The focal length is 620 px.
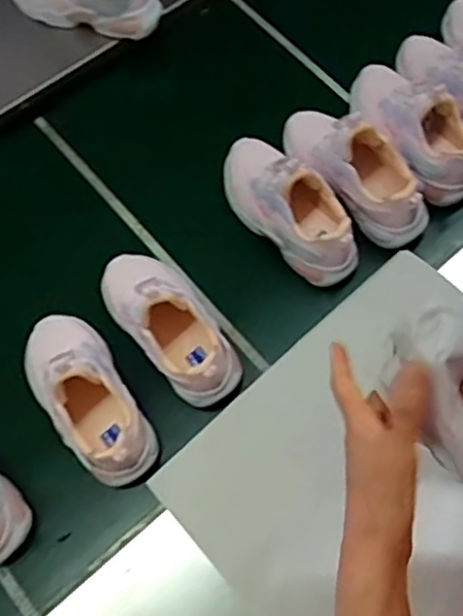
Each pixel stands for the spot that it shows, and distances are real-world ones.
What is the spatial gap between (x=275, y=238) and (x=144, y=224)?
164 mm

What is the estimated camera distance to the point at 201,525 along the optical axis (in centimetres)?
57.5

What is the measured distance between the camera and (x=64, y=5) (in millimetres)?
813

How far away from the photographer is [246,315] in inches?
28.70

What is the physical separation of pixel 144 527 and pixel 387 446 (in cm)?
35.4

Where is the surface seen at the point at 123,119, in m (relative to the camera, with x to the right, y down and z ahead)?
(-0.146, -0.265, 0.915)

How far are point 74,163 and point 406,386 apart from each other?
1.927 ft

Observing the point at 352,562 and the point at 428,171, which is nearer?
the point at 352,562

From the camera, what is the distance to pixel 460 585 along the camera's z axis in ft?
1.71

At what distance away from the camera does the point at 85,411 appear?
2.015ft

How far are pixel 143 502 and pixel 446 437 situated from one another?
1.208 ft

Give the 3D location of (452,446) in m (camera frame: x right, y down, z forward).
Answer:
(0.131, 0.082, 0.349)

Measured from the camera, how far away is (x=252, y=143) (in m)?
0.73

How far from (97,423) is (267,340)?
0.20m

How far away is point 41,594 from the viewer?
60.5cm

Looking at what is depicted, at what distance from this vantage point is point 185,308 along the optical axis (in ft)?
2.04

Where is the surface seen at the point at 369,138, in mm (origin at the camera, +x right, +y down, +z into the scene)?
(150, -182, 655)

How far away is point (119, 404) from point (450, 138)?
18.64 inches

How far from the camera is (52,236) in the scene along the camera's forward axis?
848 millimetres
